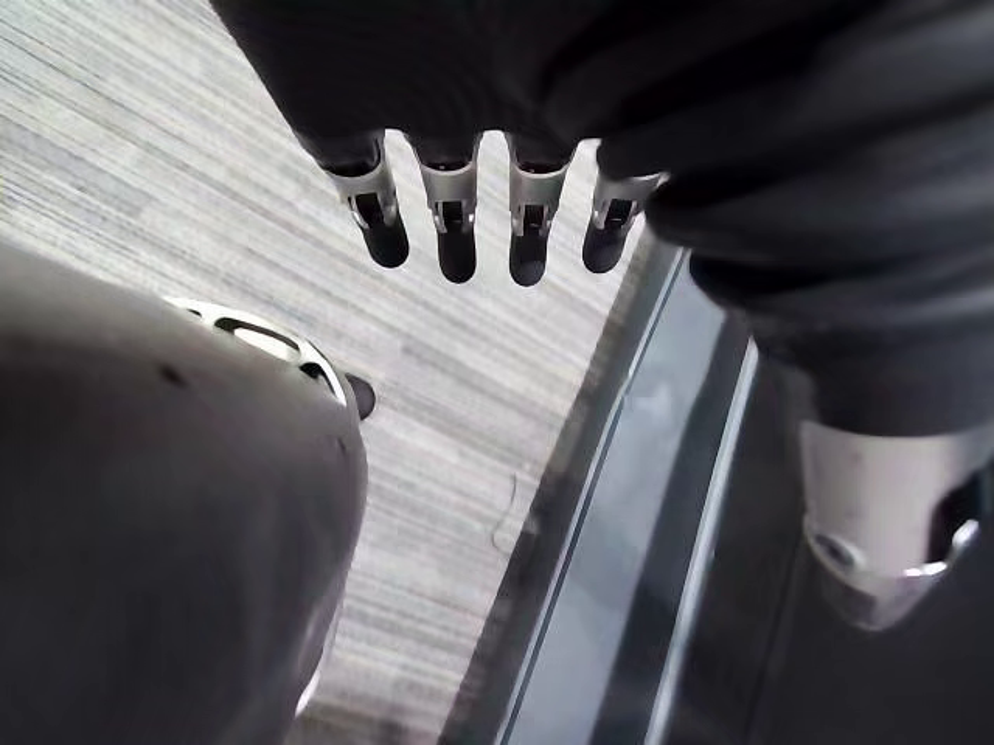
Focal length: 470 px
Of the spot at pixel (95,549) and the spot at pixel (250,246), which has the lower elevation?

spot at pixel (250,246)

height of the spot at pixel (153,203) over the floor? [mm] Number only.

0

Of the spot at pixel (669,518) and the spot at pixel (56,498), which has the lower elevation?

spot at pixel (669,518)

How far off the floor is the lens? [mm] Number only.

618

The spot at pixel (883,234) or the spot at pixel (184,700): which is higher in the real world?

spot at pixel (883,234)

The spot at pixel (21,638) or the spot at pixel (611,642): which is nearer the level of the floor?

spot at pixel (611,642)

